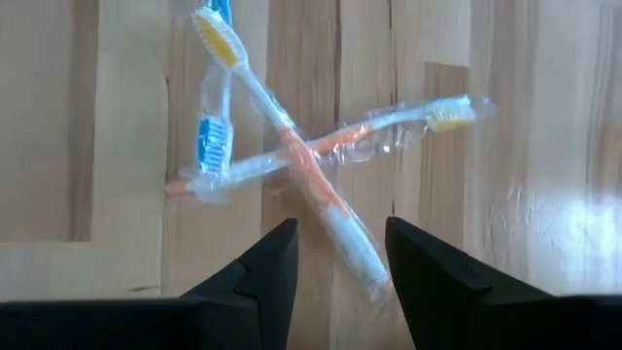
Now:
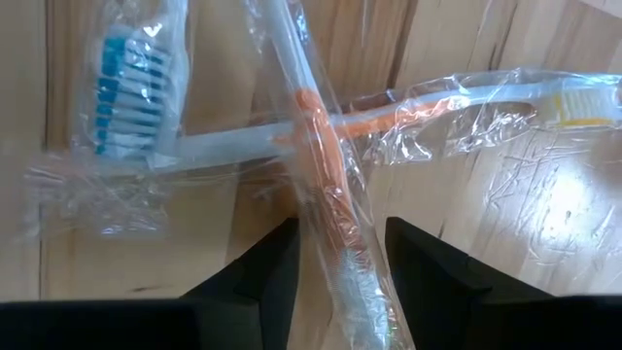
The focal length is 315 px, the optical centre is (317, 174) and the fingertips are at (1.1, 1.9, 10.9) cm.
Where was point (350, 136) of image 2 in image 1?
[319, 151]
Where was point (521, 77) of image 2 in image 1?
[406, 107]
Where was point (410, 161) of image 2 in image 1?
[357, 162]
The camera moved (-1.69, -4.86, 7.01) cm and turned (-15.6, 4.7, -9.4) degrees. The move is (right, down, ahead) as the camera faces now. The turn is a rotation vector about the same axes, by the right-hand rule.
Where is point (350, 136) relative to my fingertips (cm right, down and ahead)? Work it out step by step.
Match in image 1: (319, 151)
Lens distortion: small
Corrected for the turn = (319, 151) rotated by (15.6, -4.7, 9.4) degrees = (304, 59)
Shift in y = 59 - 136 = -77 px
Pixels from centre = 59 - 174 = -115 px
Depth = (focal length * move down - pixels from centre * move ahead) / shift = (315 * (-4.86) - (-115) * 7.01) / (-77) = (-1530.9 - (-806.15)) / (-77) = -724.75 / (-77) = 9.4 cm
Right of the camera = (x - centre x) * depth / focal length = (350 - 317) * 9.4 / 315 = 1.0 cm
Down from the camera = (y - centre y) * depth / focal length = (136 - 174) * 9.4 / 315 = -1.1 cm
Offset = (right, down, depth) - fingertips = (1.0, -1.1, 9.4) - (1.1, 1.9, 10.9) = (-0.1, -3.0, -1.5) cm
Between the fingers? no
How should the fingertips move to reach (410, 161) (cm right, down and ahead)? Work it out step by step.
Match in image 1: (357, 162)
Lens distortion: small
Corrected for the turn = (357, 162) rotated by (15.6, -4.7, 9.4) degrees = (341, 79)
Shift in y = 79 - 161 = -82 px
Pixels from centre = 79 - 174 = -95 px
Depth = (focal length * move down - pixels from centre * move ahead) / shift = (315 * (-4.86) - (-95) * 7.01) / (-82) = (-1530.9 - (-665.95)) / (-82) = -864.95 / (-82) = 10.5 cm
Right of the camera = (x - centre x) * depth / focal length = (410 - 317) * 10.5 / 315 = 3.1 cm
Down from the camera = (y - centre y) * depth / focal length = (161 - 174) * 10.5 / 315 = -0.4 cm
Offset = (right, down, depth) - fingertips = (3.1, -0.4, 10.5) - (1.1, 1.9, 10.9) = (2.0, -2.3, -0.4) cm
Between the fingers? no
